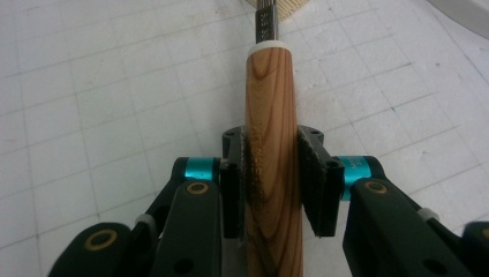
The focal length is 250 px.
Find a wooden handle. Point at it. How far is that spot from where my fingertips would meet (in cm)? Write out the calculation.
Where the fingertips would meet: pixel (264, 152), depth ≈ 11.2 cm
Wooden handle: pixel (273, 216), depth ≈ 7.4 cm
Forward = object depth - fingertip depth = 7.4 - 11.2 = -3.8 cm
Right of the fingertips ≈ 0.0 cm
Down from the fingertips ≈ 1.7 cm
Straight-line distance = √(forward² + right² + down²) = √((-3.8)² + 0.0² + 1.7²) = 4.2 cm
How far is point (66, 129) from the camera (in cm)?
11.5
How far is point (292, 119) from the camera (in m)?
0.086
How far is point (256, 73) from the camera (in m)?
0.090
